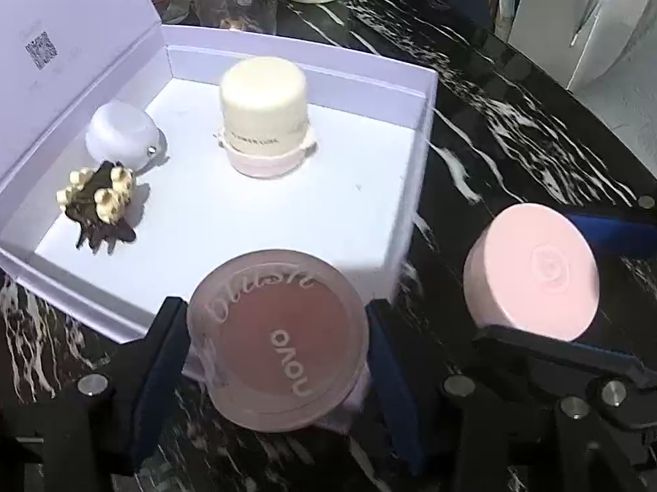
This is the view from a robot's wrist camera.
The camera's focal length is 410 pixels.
Query: What does the cream jar seen at column 265, row 117 measure lengthwise (centimeters)? Round it.
Result: 8 centimeters end to end.
Query: How far does the camera sit from the blush pot seen at column 279, row 336 (centimeters)? Round it.
Result: About 11 centimeters from the camera.
Query: How far is the hair clip seen at column 101, row 203 from where the picture was taken (centimeters)? Round it.
Result: Its depth is about 21 centimeters.
Query: Estimate the camera's range to the white case seen at column 123, row 135. Use centimeters. Round it.
Result: I'd estimate 25 centimeters.
Query: Estimate the cream jar seen at column 265, row 117's real width, not how big it looks in the image. Use centimeters. Round it.
Result: Best guess: 5 centimeters.
